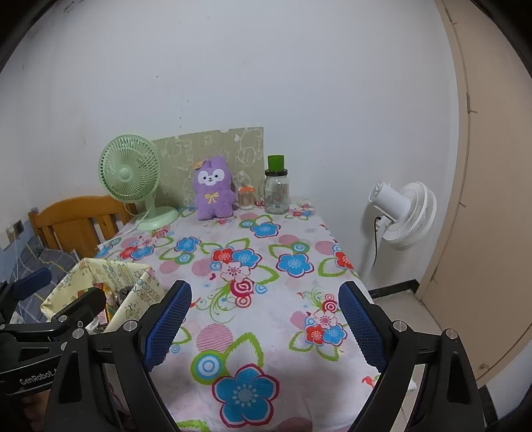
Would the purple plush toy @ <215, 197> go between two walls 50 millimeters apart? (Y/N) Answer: N
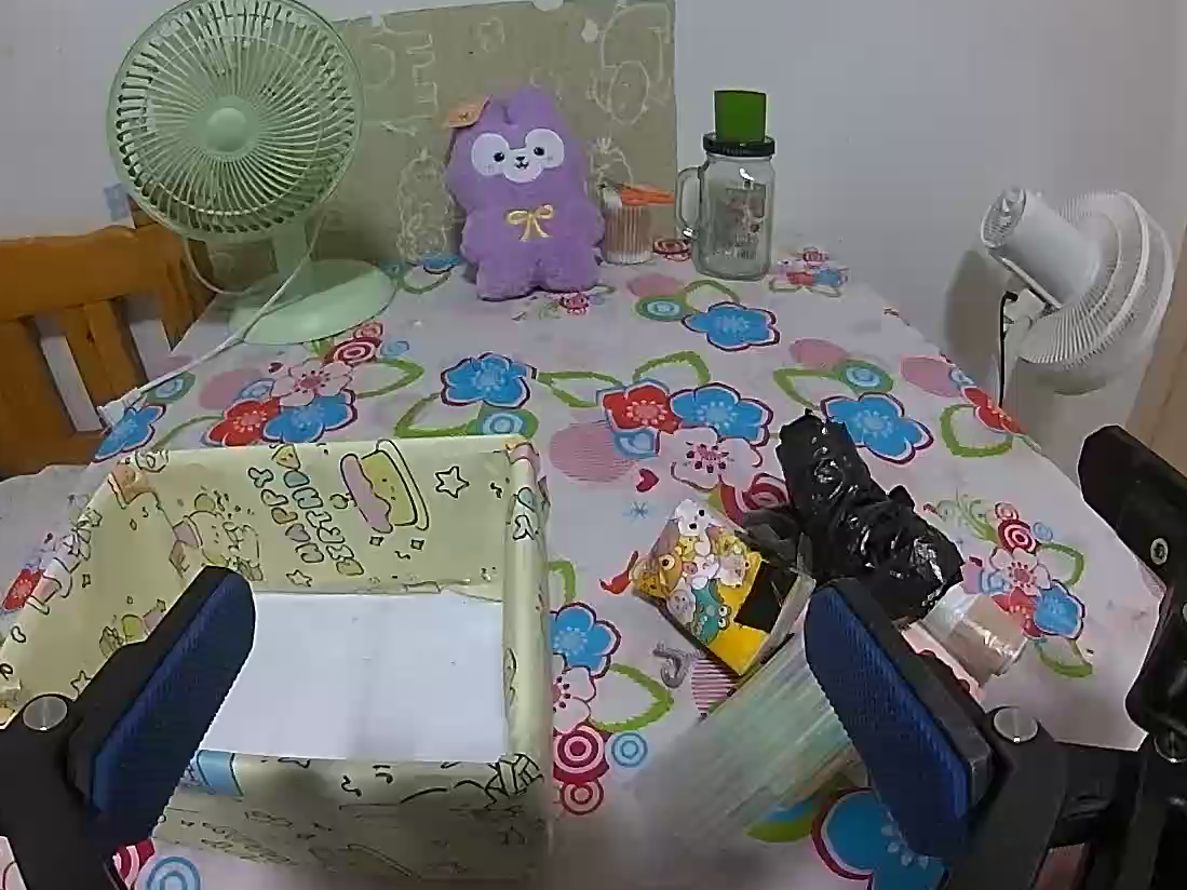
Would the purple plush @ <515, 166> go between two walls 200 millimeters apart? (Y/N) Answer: Y
